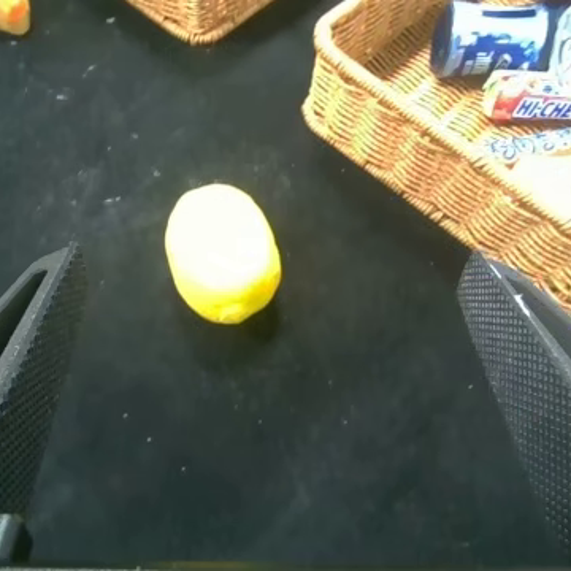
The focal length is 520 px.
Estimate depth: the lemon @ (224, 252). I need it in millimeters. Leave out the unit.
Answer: 271
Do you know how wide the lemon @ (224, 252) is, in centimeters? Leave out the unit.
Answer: 5.9
